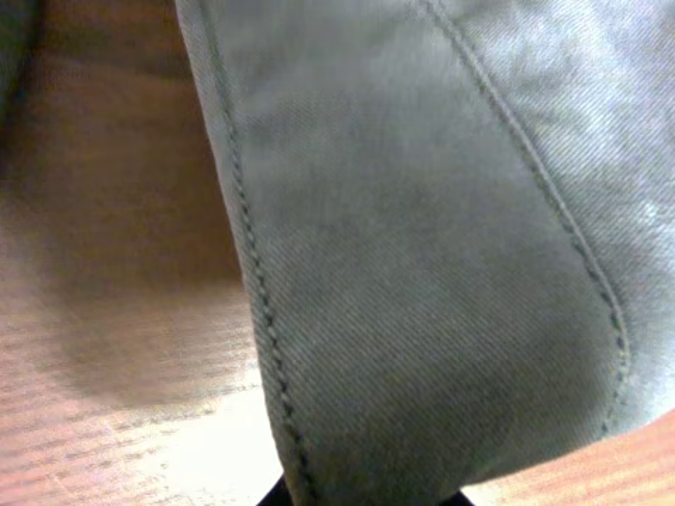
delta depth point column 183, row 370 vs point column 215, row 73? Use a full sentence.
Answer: The difference in camera distance, point column 183, row 370 minus point column 215, row 73, is 21 mm.
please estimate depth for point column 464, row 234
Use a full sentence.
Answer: Relative to the camera, point column 464, row 234 sits at a depth of 87 mm.
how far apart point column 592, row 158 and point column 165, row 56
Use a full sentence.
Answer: The direct distance between point column 592, row 158 and point column 165, row 56 works out to 104 mm.
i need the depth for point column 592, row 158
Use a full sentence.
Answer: Point column 592, row 158 has a depth from the camera of 100 mm.
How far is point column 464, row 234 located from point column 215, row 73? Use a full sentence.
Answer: The actual distance between point column 464, row 234 and point column 215, row 73 is close to 65 mm.
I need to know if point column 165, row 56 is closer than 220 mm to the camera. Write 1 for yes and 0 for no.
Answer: 1
